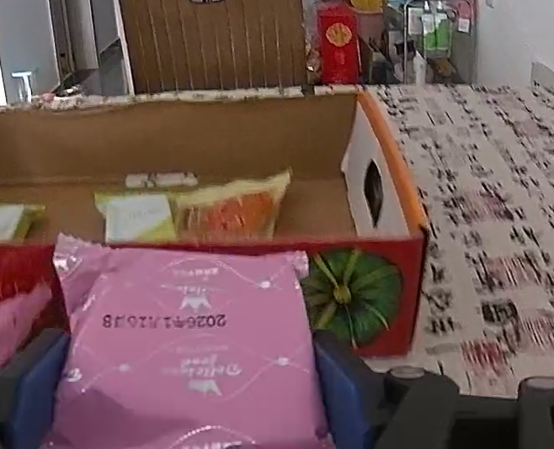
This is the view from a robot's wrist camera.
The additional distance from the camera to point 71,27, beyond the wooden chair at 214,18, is two thousand four hundred ninety-nine millimetres.
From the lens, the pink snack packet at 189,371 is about one hundred twenty-four millimetres away.
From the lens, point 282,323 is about one hundred thirty-six millimetres away.
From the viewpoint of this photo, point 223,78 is one thousand two hundred forty-seven millimetres away.
